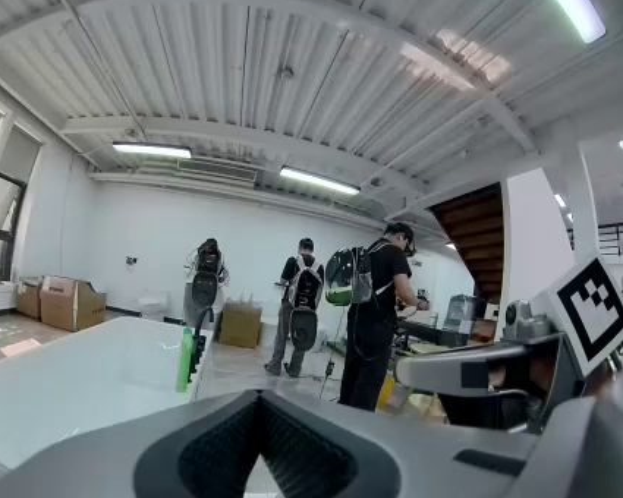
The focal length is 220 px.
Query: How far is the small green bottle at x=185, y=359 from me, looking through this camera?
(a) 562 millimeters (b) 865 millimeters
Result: a
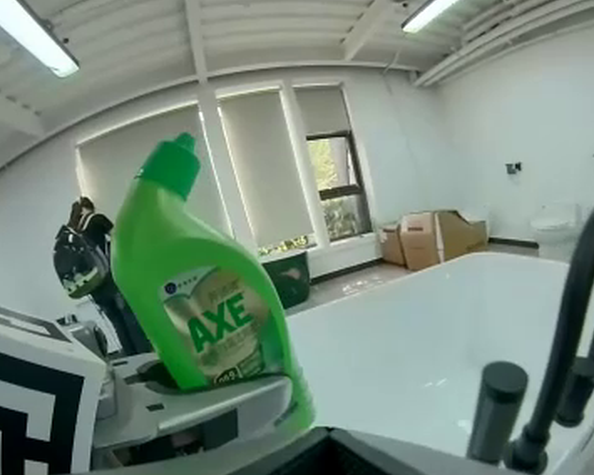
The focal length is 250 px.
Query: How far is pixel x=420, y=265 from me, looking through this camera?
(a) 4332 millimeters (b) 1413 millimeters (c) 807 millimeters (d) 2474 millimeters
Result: d
